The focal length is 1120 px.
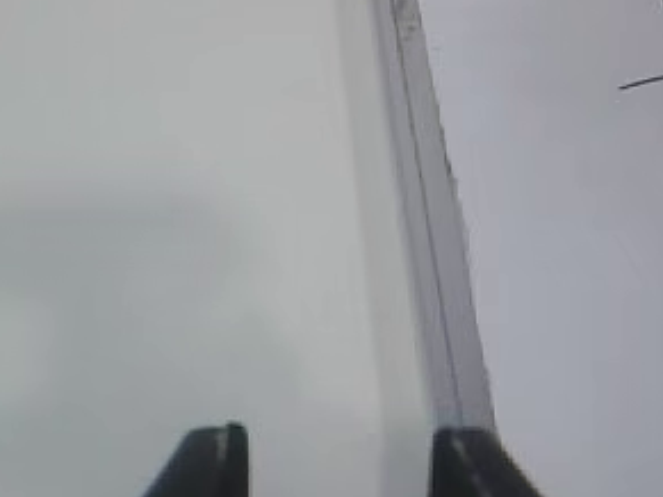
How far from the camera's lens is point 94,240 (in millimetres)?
444

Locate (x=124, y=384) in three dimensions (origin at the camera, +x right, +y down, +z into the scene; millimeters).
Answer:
(-75, 49, 404)

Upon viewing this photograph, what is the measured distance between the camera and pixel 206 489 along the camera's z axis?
0.100 meters

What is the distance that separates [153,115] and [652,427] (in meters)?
0.242

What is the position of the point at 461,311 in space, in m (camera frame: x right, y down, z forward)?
(0.048, 0.023, 0.414)

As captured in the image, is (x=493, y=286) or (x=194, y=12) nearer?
(x=493, y=286)

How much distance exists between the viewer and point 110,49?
1.675 feet

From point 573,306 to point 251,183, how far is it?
138mm

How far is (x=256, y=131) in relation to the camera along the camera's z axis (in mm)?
476

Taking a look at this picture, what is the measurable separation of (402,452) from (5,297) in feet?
0.537

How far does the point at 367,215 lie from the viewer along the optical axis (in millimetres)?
445

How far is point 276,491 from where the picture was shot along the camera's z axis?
0.376m

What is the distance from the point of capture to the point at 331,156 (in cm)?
46.5

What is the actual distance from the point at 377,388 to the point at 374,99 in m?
0.143

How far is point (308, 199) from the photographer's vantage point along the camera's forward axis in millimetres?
452

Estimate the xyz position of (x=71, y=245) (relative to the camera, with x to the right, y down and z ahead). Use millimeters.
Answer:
(-103, -1, 443)

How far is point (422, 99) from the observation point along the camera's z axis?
18.88 inches

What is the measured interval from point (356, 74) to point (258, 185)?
76mm

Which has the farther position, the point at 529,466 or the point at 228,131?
the point at 228,131

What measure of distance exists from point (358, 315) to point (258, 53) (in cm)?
15.0

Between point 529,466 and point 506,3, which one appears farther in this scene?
point 506,3
